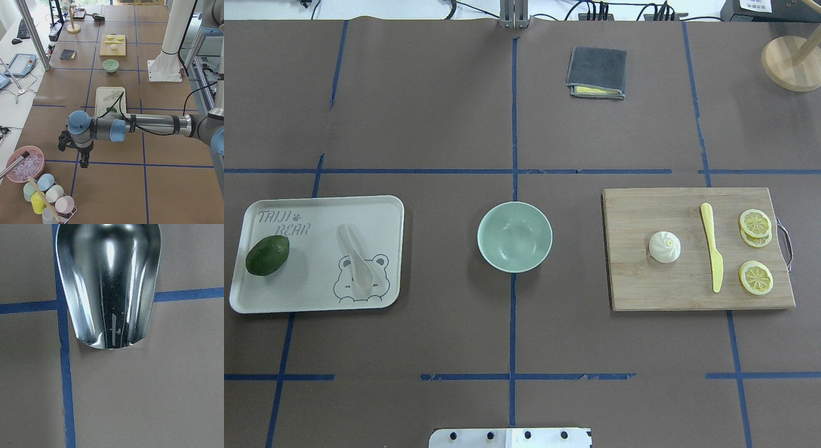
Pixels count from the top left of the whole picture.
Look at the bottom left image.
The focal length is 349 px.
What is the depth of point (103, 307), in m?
0.334
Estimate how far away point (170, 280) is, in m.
0.356
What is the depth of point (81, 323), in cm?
33.7
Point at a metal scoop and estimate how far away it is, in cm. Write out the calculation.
Position in the image: (108, 274)
Opposite edges: (57, 258), (159, 258)
Size in the image = 159 - 57 = 102 px
Actual size ≈ 9.4 cm
Depth = focal length · actual size / size in the image = 349 · 9.4 / 102 = 32.2 cm
